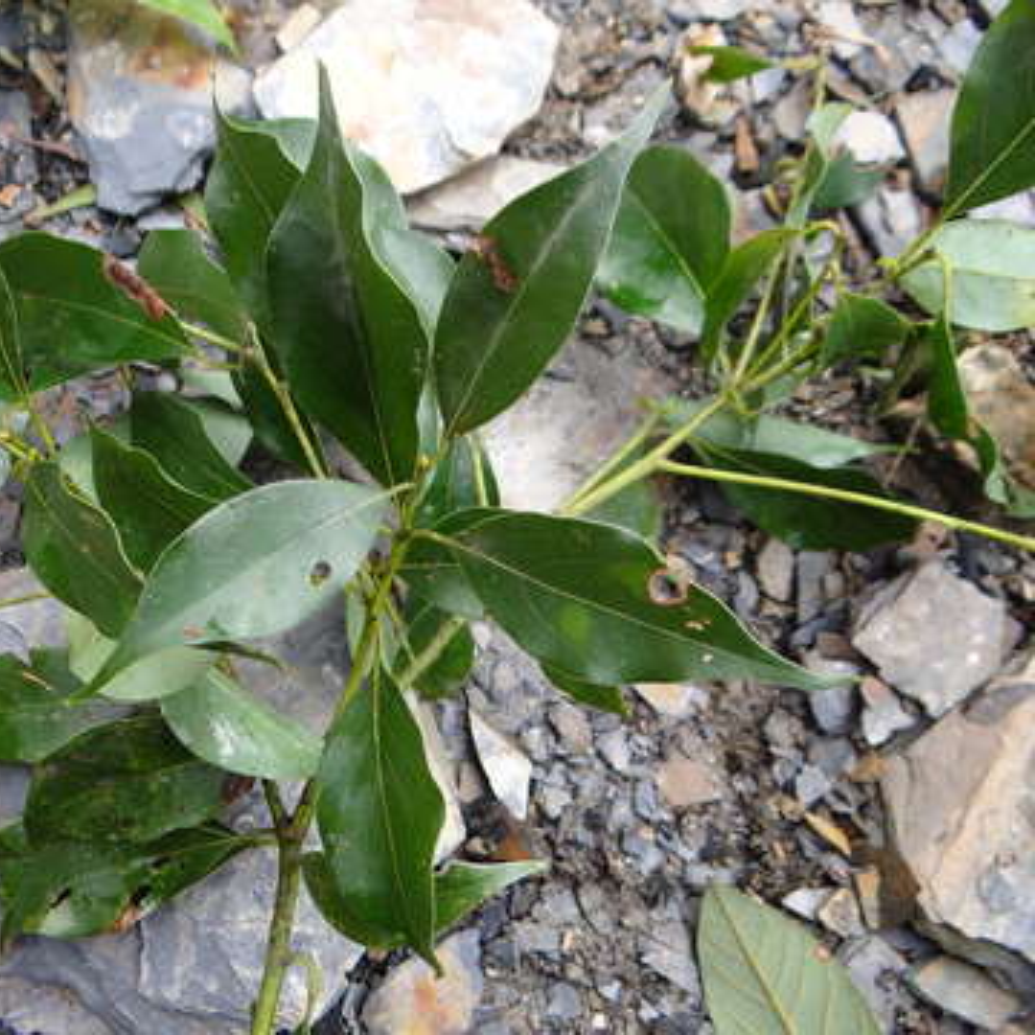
How long is the glossy leaf surface located at (530,283) at its longest point? Reply in plain English.
Answer: Approximately 8.5 cm.
Give an estimate of the overall length of the green leaf located at (346,311). Reply in plain English.
Answer: It's 9.2 cm long.
